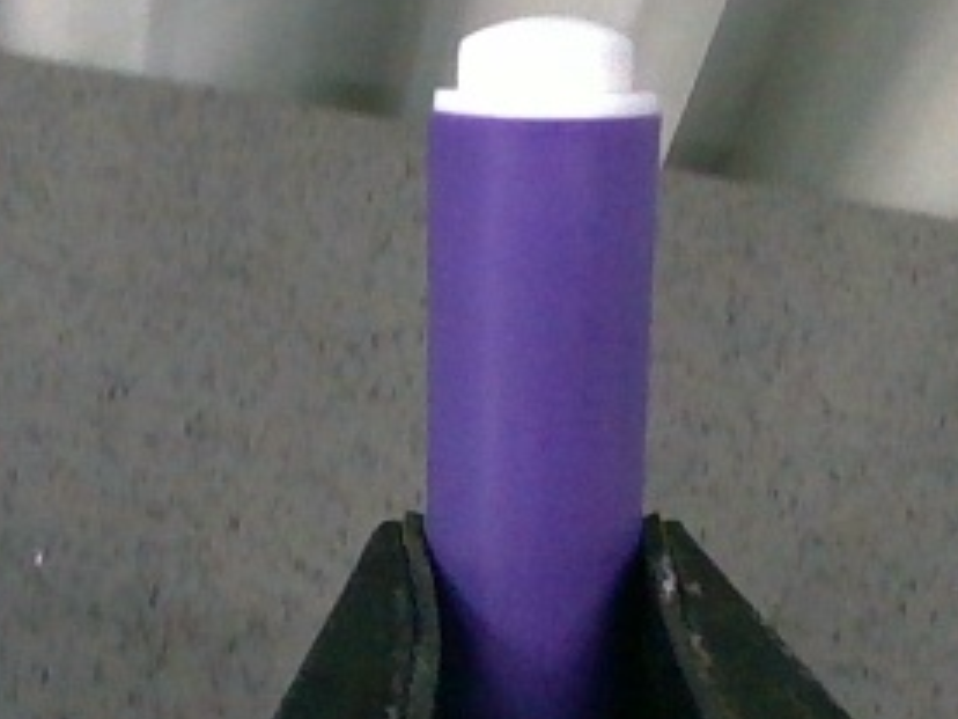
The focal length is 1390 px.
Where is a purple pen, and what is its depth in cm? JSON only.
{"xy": [543, 126], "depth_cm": 8.4}
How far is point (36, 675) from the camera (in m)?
0.23
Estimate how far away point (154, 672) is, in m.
0.24
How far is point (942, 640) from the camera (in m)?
0.29
